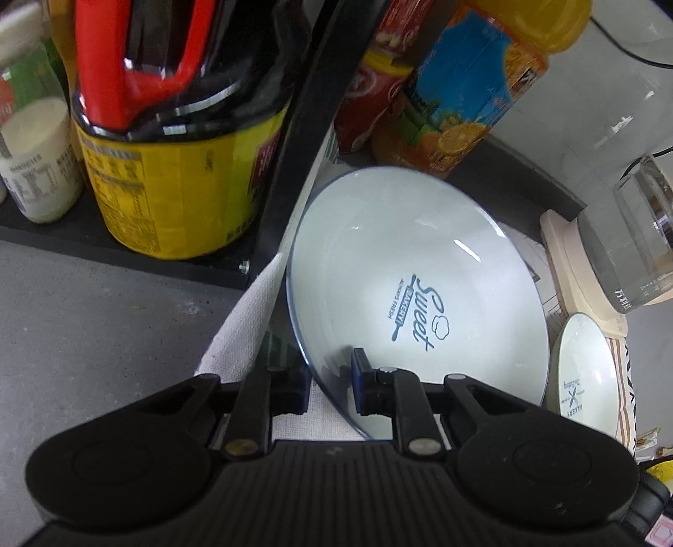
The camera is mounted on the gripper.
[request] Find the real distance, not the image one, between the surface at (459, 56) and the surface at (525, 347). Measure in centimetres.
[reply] 20.9
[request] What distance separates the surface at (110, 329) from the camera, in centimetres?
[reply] 13.4
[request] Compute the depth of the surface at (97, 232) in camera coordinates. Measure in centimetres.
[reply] 13.2
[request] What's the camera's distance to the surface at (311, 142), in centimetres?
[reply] 7.7
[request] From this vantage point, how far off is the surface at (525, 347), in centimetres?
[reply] 19.4
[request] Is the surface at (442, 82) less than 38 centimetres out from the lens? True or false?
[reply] true
